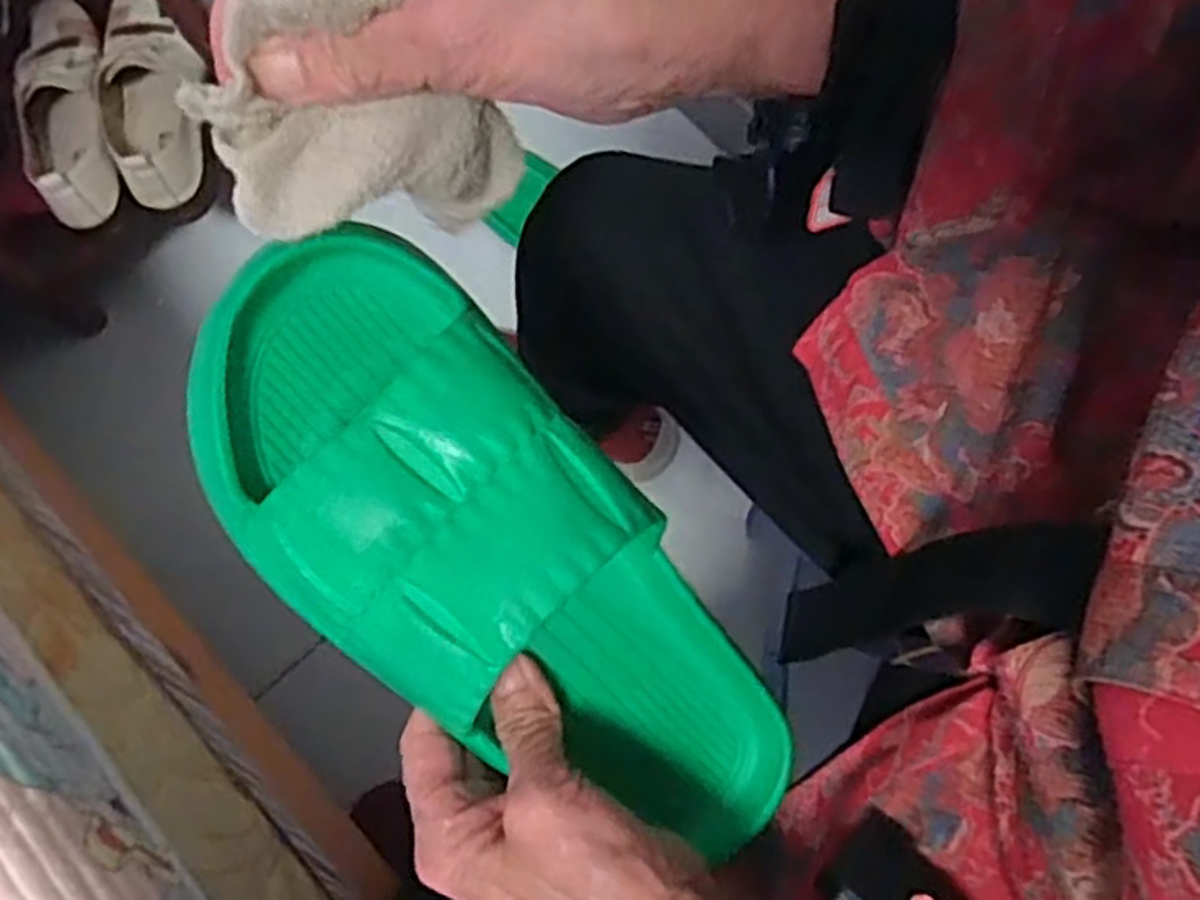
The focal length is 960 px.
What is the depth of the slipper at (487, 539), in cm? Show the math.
Opposite edges: (236, 272), (742, 846)
True size across the view ≈ 24.2 cm
Apparent size = sqrt((742 - 236)^2 + (846 - 272)^2) = 765 px
Distance = focal length * true size / apparent size = 960 * 24.2 / 765 = 30.4 cm
